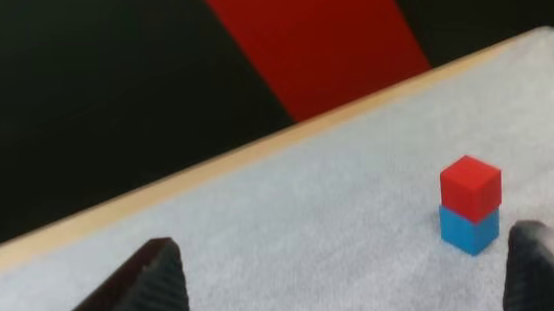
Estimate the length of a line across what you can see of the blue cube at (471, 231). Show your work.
True span ≈ 5.1 cm
Edge pixels: (441, 229), (498, 233)
Span in the image = √((498 − 441)² + (233 − 229)²) = 57 px
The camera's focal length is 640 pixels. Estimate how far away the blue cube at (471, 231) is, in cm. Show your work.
Distance = focal length × true span ÷ span in the image = 640 × 5.1 ÷ 57 = 57.3 cm
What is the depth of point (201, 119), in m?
1.063
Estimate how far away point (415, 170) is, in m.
0.698
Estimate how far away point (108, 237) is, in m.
0.691
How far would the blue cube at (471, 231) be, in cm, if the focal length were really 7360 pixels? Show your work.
Distance = focal length × true span ÷ span in the image = 7360 × 5.1 ÷ 57 = 658.5 cm
